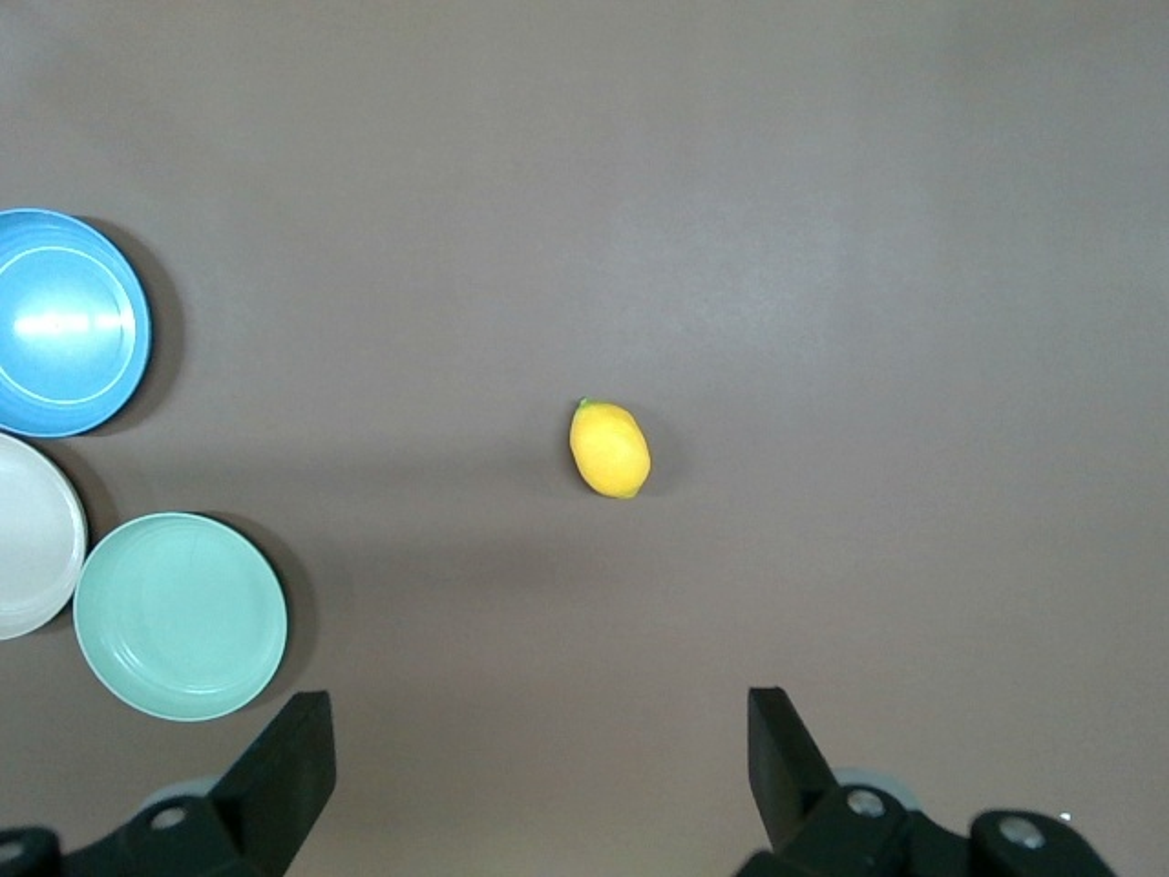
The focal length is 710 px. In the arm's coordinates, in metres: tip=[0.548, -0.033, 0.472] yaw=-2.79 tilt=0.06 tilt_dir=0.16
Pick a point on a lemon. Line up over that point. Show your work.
Lemon: pixel (610, 452)
Where the gripper would land: (599, 460)
Gap right in the picture ~ 0.009 m
Gap up in the picture ~ 0.007 m
Picture right, in the arm's axes = (cos(yaw), sin(yaw)) = (cos(-2.79), sin(-2.79)) = (-0.939, -0.344)
Picture up, in the arm's axes = (-sin(yaw), cos(yaw)) = (0.344, -0.939)
Move = gap right * picture right + gap up * picture up = 0.009 * (-0.939, -0.344) + 0.007 * (0.344, -0.939) = (-0.006, -0.010) m
Target = tip + move = (0.548, -0.033) + (-0.006, -0.010) = (0.542, -0.043) m
Length of the move = sqrt((-0.006)**2 + (-0.010)**2) = 0.012 m
Lined up to begin with (within 0.02 m)? 0.012 < 0.02, so yes
